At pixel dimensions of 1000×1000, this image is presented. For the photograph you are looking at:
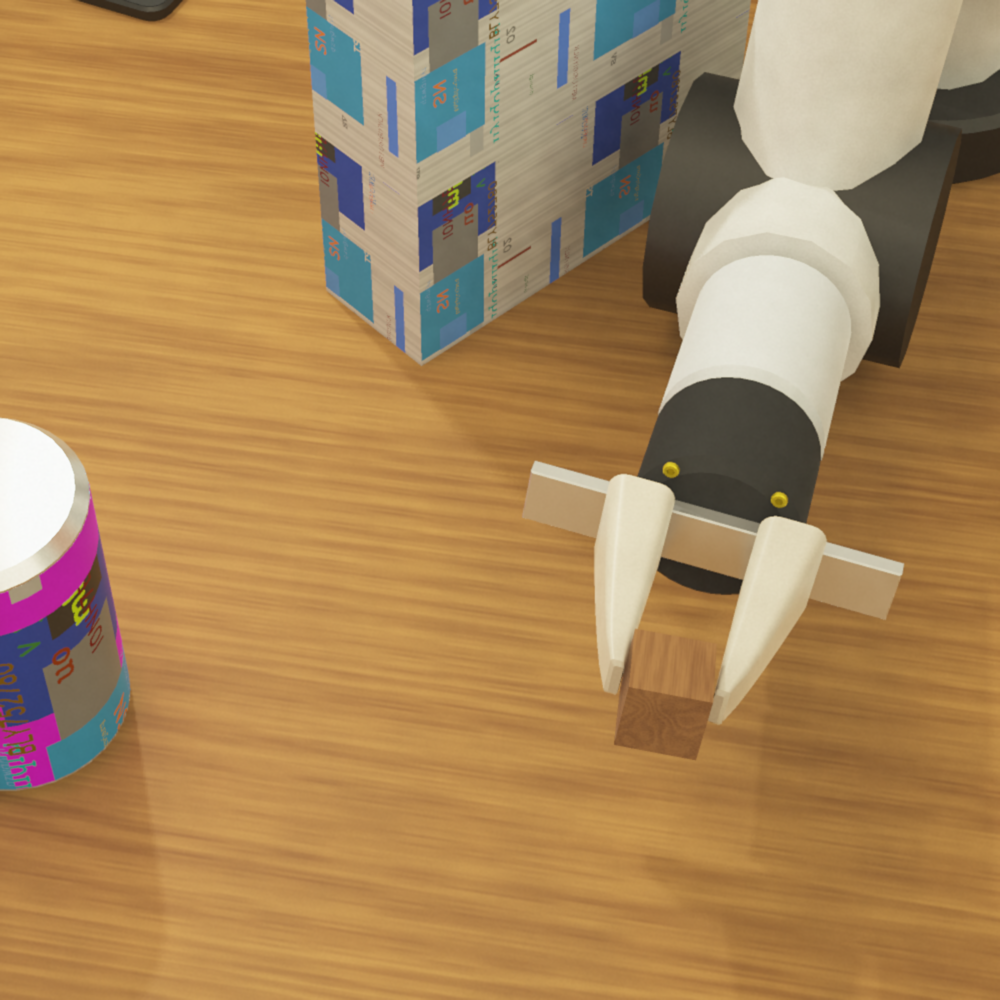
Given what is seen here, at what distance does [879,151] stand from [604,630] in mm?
238

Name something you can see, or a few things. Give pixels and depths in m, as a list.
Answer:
- cube [666, 694]: 0.581 m

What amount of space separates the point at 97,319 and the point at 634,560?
1.041 ft

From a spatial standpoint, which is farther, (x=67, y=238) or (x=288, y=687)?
(x=67, y=238)

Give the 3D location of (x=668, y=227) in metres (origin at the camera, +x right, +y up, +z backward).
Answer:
(0.062, 0.100, -0.769)

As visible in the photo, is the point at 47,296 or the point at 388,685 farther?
the point at 47,296

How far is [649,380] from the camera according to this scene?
828 millimetres

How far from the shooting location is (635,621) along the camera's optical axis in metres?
0.61

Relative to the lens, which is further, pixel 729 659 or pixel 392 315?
pixel 392 315

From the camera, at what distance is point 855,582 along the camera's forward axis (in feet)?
2.11

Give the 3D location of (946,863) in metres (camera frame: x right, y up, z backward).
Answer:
(0.146, -0.119, -0.685)

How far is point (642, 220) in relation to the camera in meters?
0.89

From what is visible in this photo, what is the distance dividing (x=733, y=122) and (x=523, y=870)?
0.28 m

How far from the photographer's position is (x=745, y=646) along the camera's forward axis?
604mm

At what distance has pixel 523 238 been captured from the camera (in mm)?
830

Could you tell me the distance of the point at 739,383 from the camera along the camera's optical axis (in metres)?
0.67

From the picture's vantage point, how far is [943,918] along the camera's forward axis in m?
0.67

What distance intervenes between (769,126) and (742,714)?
20.9cm
